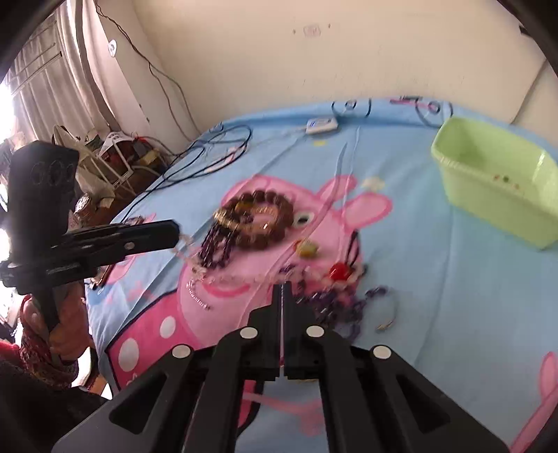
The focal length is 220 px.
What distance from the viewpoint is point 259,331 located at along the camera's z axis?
0.253 ft

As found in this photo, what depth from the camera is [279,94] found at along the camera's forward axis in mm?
433

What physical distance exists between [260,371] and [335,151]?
0.30m

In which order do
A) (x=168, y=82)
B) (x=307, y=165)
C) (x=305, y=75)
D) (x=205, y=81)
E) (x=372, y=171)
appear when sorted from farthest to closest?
(x=168, y=82) → (x=205, y=81) → (x=305, y=75) → (x=307, y=165) → (x=372, y=171)

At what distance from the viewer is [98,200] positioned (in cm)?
54.7

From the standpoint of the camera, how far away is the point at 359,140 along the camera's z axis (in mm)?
296

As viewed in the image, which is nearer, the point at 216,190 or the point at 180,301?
the point at 180,301

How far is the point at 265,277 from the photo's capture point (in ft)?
0.59

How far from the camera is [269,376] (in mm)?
65

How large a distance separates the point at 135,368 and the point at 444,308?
275mm

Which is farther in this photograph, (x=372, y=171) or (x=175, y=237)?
(x=372, y=171)

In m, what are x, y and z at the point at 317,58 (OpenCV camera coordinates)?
(0.073, -0.364, 0.314)

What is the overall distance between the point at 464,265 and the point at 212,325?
0.21 m

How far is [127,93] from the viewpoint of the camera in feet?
1.59

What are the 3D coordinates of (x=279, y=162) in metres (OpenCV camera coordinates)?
(-0.001, -0.120, 0.324)

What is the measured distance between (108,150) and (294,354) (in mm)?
906

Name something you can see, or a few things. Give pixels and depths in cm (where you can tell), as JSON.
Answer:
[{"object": "red bead", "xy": [337, 272], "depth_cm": 15.2}, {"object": "green plastic basin", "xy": [495, 181]}, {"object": "brown bead bracelet", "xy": [262, 223]}, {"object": "thin silvery chain", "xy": [195, 272]}, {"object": "dark beaded tassel", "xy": [216, 247], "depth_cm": 21.6}, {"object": "cord", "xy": [321, 125]}]

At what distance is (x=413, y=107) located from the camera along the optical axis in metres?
0.26
